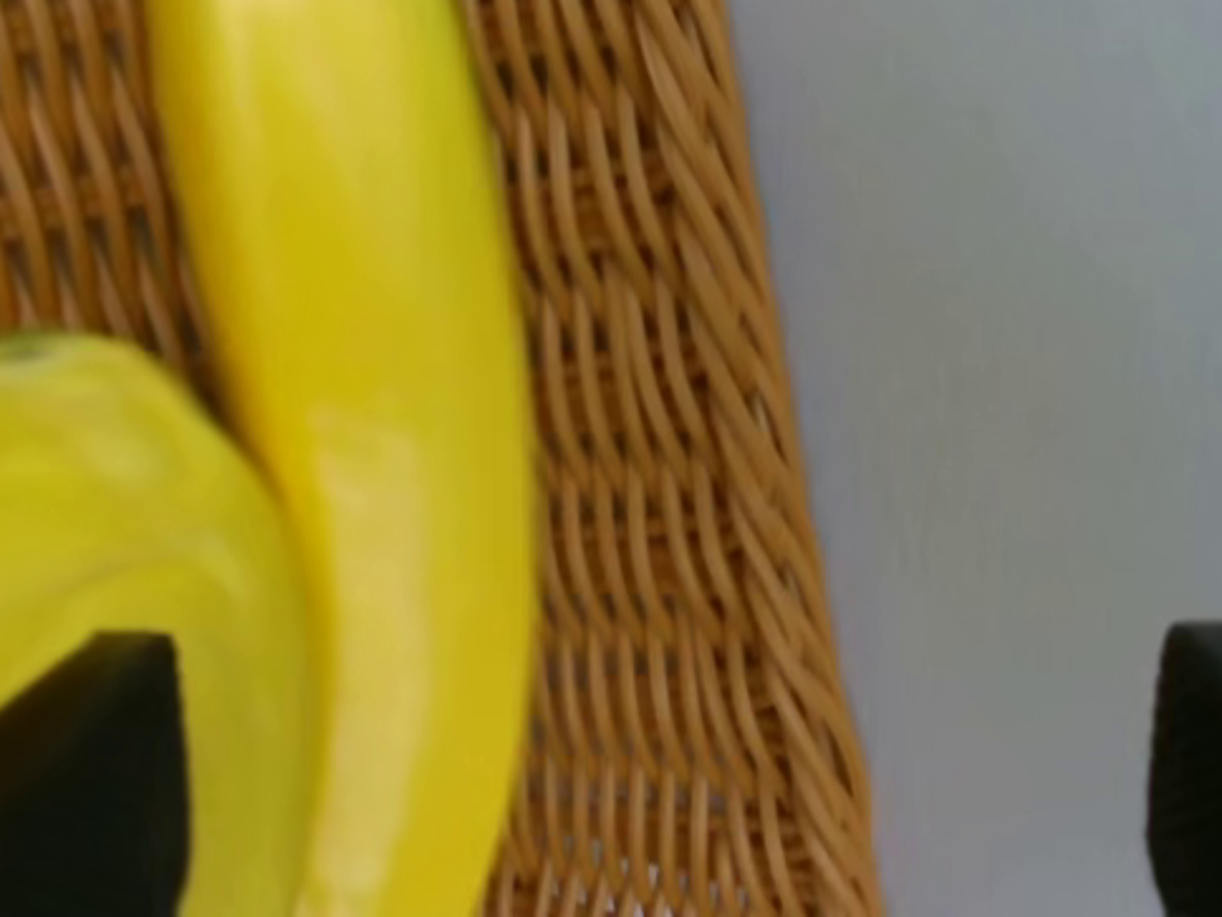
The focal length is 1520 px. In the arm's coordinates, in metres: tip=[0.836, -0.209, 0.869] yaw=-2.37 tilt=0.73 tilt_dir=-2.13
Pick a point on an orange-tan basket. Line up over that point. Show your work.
Orange-tan basket: pixel (629, 208)
Going straight down, the gripper lands at: (308, 511)
Gap right in the picture: about 0.044 m
Gap up in the picture: about 0.028 m
Picture right, in the arm's axes = (cos(yaw), sin(yaw)) = (cos(-2.37), sin(-2.37)) = (-0.717, -0.697)
Picture up, in the arm's axes = (-sin(yaw), cos(yaw)) = (0.697, -0.717)
Move = gap right * picture right + gap up * picture up = 0.044 * (-0.717, -0.697) + 0.028 * (0.697, -0.717) = (-0.012, -0.051) m
Target = tip + move = (0.836, -0.209) + (-0.012, -0.051) = (0.824, -0.260) m
Distance to move = sqrt((-0.012)^2 + (-0.051)^2) = 0.052 m
Lined up already (within 0.02 m)? 0.052 >= 0.02, so no
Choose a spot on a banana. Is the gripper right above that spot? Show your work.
Banana: pixel (354, 334)
Going straight down, the gripper lands at: (308, 511)
Gap right in the picture: about 0.006 m
Gap up in the picture: about 0.018 m
Picture right, in the arm's axes = (cos(yaw), sin(yaw)) = (cos(-2.37), sin(-2.37)) = (-0.717, -0.697)
Picture up, in the arm's axes = (-sin(yaw), cos(yaw)) = (0.697, -0.717)
Move = gap right * picture right + gap up * picture up = 0.006 * (-0.717, -0.697) + 0.018 * (0.697, -0.717) = (0.008, -0.017) m
Target = tip + move = (0.836, -0.209) + (0.008, -0.017) = (0.844, -0.226) m
Distance to move = sqrt(0.008^2 + (-0.017)^2) = 0.019 m
Lined up (within 0.02 m)? 0.019 < 0.02, so yes
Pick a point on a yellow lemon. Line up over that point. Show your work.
Yellow lemon: pixel (26, 567)
Going straight down, the gripper lands at: (308, 511)
Gap right in the picture: about -0.030 m
Gap up in the picture: about 0.003 m
Picture right, in the arm's axes = (cos(yaw), sin(yaw)) = (cos(-2.37), sin(-2.37)) = (-0.717, -0.697)
Picture up, in the arm's axes = (-sin(yaw), cos(yaw)) = (0.697, -0.717)
Move = gap right * picture right + gap up * picture up = -0.030 * (-0.717, -0.697) + 0.003 * (0.697, -0.717) = (0.024, 0.019) m
Target = tip + move = (0.836, -0.209) + (0.024, 0.019) = (0.860, -0.190) m
Distance to move = sqrt(0.024^2 + 0.019^2) = 0.031 m
Lined up already (within 0.02 m)? 0.031 >= 0.02, so no
